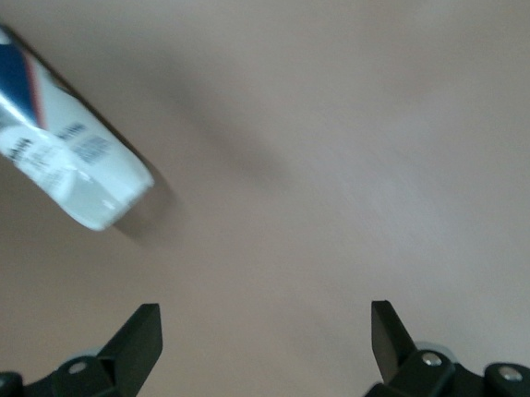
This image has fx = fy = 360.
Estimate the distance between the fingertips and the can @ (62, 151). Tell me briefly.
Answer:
roughly 23.9 centimeters
